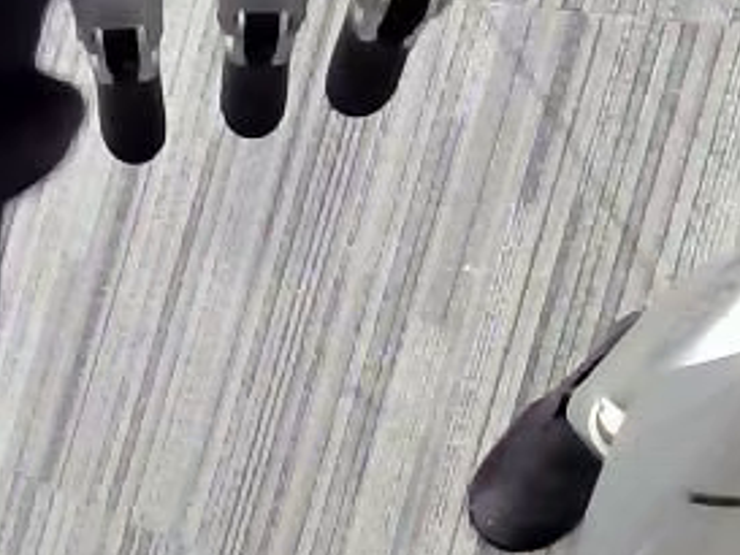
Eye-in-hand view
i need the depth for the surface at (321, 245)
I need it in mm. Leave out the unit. 649
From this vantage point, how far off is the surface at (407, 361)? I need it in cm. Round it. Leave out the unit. 62
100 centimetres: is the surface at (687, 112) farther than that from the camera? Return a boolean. False
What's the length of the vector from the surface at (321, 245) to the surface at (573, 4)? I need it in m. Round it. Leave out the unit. 0.24
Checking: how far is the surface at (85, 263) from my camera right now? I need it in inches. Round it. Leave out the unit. 28
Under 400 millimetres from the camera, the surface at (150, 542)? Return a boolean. False
